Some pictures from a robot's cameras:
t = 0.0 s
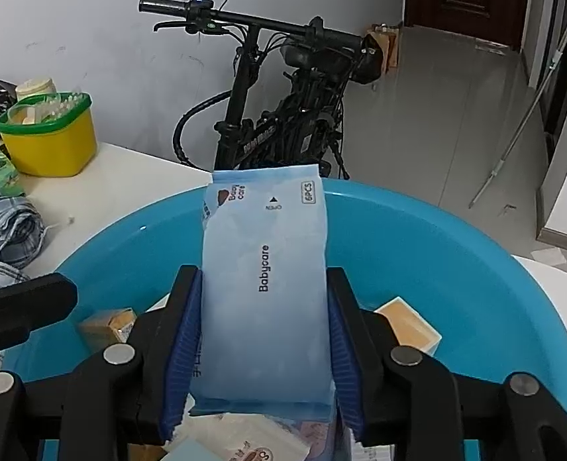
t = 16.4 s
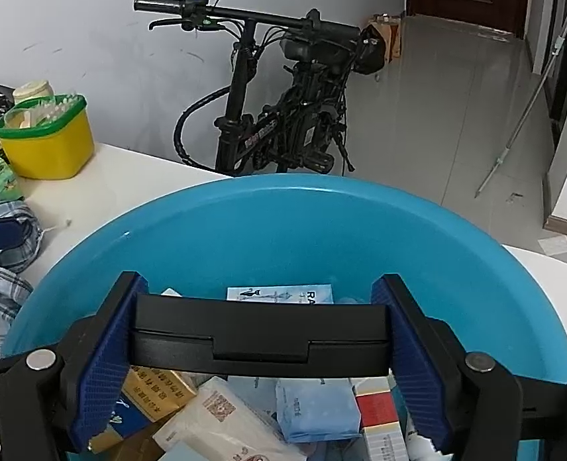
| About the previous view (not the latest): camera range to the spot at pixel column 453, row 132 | 2.070 meters |
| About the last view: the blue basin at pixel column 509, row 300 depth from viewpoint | 0.237 meters |
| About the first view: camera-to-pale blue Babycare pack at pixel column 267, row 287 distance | 0.114 meters |
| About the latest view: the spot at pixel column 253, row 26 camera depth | 0.773 meters |
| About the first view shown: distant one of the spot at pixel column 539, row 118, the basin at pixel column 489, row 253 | the spot at pixel column 539, row 118 |
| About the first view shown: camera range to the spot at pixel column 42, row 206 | 0.462 meters |
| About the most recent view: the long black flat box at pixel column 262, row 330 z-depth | 0.105 meters |
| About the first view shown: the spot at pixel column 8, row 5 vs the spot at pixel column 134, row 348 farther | the spot at pixel column 8, row 5 |
